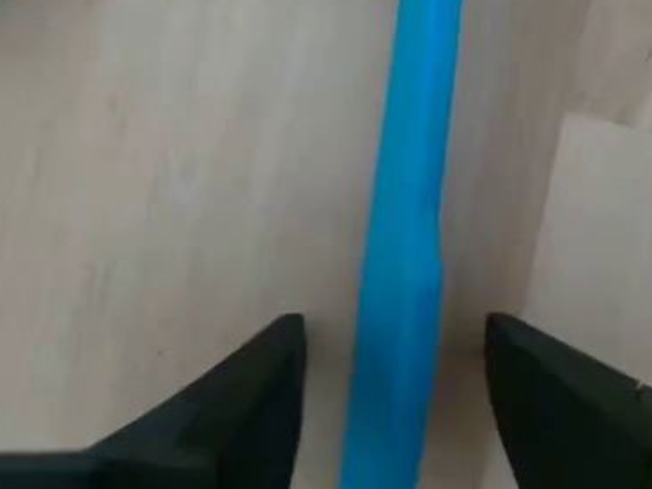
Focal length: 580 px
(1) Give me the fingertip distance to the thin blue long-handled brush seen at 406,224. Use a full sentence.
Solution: From the fingertips, the distance to the thin blue long-handled brush seen at 406,224 comes to 2.6 cm.
